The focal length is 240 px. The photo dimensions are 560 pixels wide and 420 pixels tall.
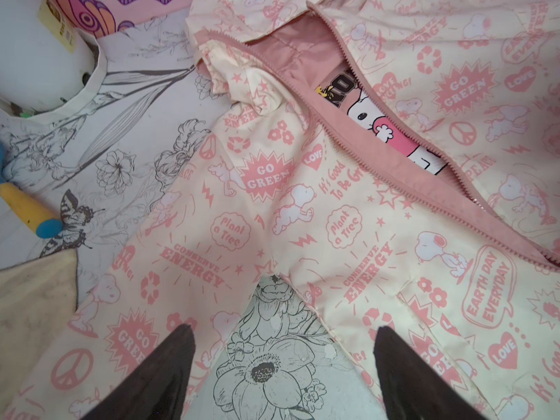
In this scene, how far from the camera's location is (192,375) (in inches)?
8.46

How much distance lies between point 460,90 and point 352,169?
17.0cm

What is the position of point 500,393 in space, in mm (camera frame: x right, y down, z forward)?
(185, 144, 194)

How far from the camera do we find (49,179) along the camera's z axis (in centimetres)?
32.8

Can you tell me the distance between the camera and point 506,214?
0.785ft

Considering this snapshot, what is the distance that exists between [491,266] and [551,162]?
0.138m

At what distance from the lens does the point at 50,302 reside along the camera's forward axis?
0.269m

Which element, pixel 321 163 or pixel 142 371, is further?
pixel 321 163

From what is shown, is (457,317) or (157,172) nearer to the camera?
(457,317)

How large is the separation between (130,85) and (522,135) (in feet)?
1.723

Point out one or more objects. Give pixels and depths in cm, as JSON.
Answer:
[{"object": "zipper", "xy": [388, 181], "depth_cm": 25.8}]

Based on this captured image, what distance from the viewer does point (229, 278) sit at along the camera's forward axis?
243 mm

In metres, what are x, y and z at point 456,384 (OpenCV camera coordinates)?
(0.153, 0.142, 0.201)

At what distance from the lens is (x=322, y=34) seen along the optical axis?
12.68 inches

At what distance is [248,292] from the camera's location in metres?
0.238

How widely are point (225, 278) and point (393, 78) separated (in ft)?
1.007

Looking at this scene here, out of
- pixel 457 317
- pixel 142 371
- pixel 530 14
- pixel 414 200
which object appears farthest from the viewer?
pixel 530 14

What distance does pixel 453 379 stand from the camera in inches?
7.96
